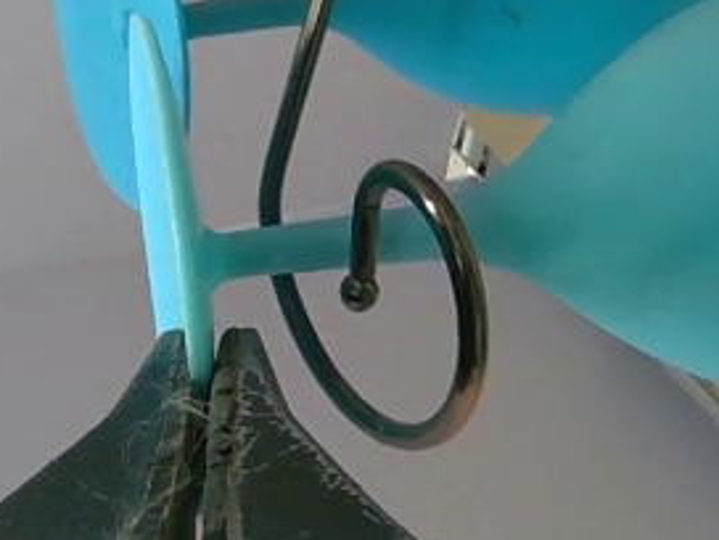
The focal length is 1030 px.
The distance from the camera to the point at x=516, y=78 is 10 in.
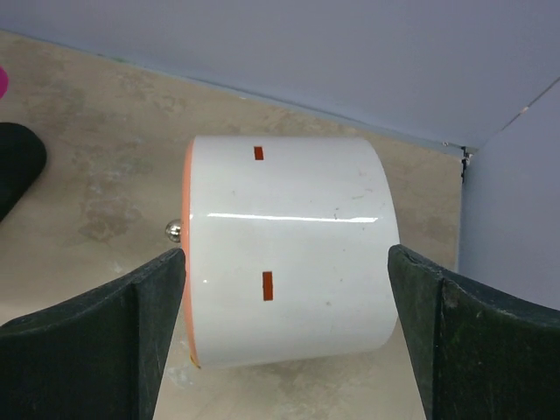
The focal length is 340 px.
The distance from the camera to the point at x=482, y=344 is 3 in.
